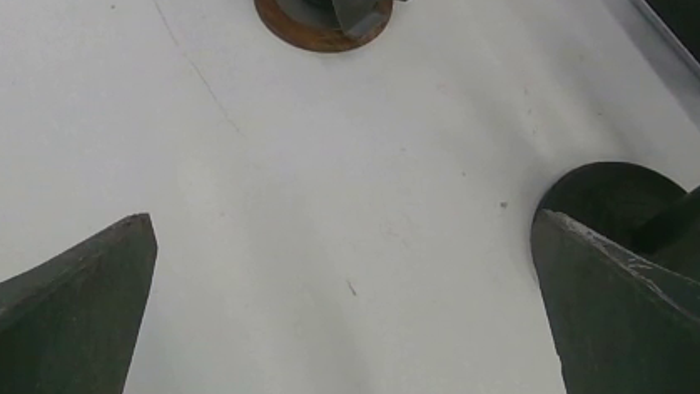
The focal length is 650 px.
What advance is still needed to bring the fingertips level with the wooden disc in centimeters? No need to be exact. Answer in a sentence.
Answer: It's 23cm.
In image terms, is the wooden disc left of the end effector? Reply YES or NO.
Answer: YES
